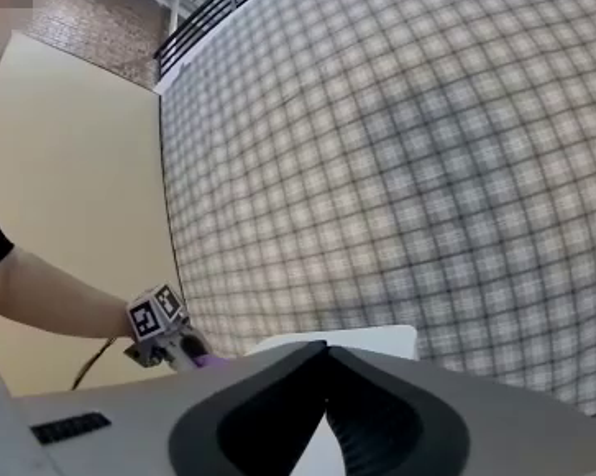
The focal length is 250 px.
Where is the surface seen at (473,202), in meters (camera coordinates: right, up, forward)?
(0.403, 0.079, 0.481)

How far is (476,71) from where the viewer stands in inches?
17.34

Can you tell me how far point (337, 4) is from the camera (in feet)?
2.02

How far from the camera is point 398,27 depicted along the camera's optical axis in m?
0.53

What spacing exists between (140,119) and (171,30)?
3.28 metres

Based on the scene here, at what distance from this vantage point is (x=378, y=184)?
59.9 cm

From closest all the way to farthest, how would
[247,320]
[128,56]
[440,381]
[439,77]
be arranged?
[440,381], [439,77], [247,320], [128,56]

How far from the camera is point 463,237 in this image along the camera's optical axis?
0.50 m

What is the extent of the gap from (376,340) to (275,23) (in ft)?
3.55

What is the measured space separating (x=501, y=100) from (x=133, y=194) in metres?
1.44

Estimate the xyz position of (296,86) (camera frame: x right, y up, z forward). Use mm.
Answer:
(-16, 484, 715)

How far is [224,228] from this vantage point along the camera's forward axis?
3.094ft

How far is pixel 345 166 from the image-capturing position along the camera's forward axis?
2.114 ft

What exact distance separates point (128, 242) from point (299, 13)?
115.9 centimetres

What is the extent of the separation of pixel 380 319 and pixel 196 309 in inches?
34.02

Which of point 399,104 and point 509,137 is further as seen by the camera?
point 399,104

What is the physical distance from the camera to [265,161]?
0.80 m

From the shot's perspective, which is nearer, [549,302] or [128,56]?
[549,302]

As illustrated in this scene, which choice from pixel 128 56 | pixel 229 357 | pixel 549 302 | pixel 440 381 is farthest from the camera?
pixel 128 56

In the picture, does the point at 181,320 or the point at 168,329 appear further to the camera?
the point at 181,320

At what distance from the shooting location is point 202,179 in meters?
1.01

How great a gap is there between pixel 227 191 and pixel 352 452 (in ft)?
3.02

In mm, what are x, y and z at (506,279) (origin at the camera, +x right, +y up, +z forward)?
(473, -105, 448)
